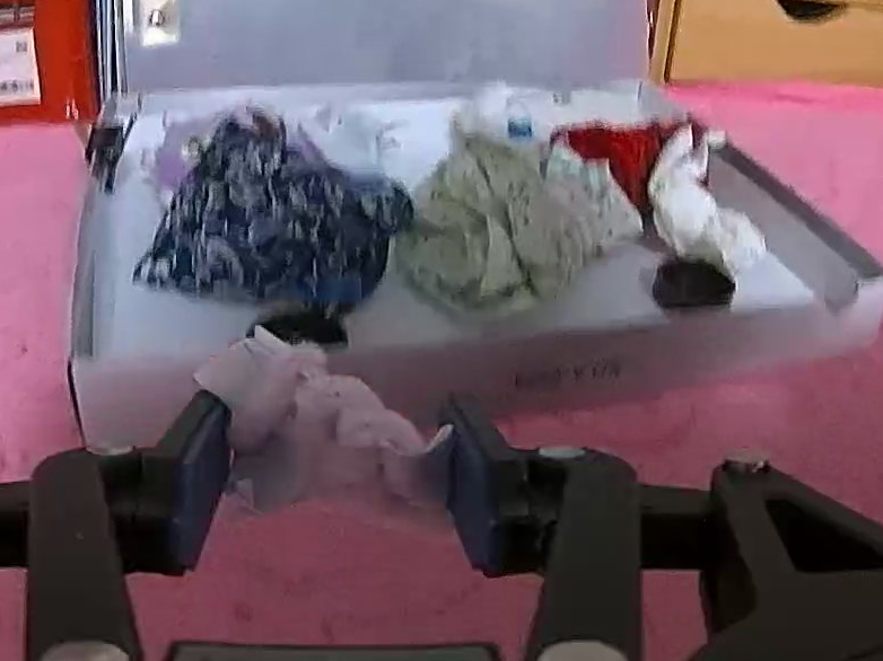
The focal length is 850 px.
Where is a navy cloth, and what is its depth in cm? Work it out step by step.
Location: (270, 219)
Edge pixels: (176, 185), (382, 275)
Span in pixels = √((382 − 176)² + (275 − 185)²) = 225 px
Actual span ≈ 8.6 cm
Depth = focal length × actual span / span in pixels = 850 × 8.6 / 225 = 32.5 cm
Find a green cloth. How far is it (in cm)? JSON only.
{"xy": [507, 230], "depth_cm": 29.3}
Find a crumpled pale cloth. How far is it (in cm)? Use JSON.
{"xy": [309, 416], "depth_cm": 13.6}
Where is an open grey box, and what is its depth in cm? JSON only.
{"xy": [564, 377], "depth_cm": 25.3}
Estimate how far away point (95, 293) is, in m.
0.29
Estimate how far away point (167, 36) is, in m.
0.44
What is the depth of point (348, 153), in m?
0.38
